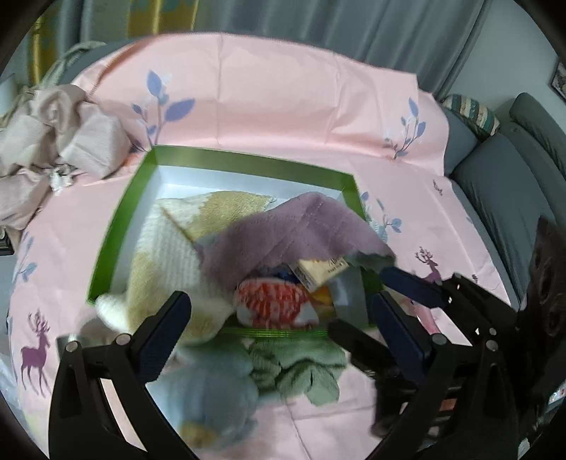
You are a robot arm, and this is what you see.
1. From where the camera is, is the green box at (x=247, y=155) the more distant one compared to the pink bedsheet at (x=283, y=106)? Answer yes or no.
No.
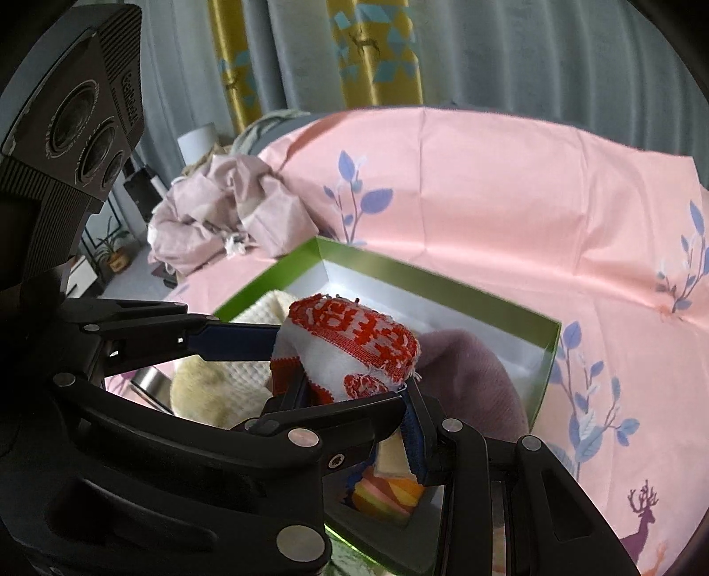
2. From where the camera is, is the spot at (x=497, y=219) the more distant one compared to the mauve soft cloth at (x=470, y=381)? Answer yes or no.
Yes.
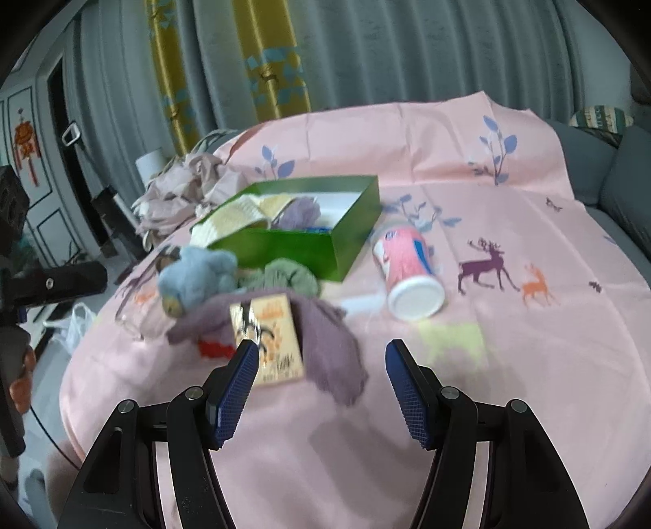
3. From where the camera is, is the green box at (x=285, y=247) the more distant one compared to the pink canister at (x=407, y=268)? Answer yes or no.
Yes.
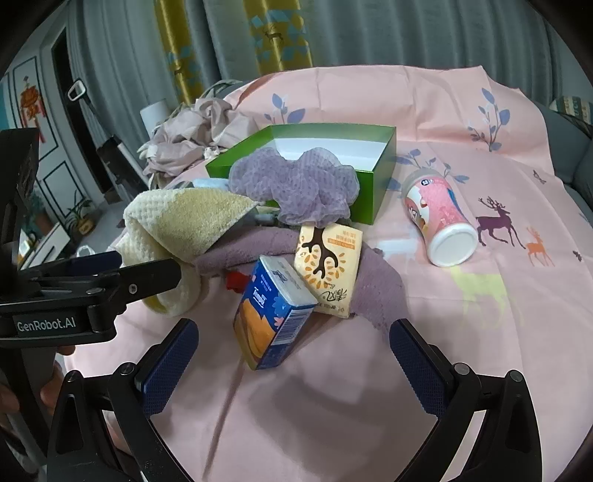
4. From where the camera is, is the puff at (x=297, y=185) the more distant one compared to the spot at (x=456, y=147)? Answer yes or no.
No.
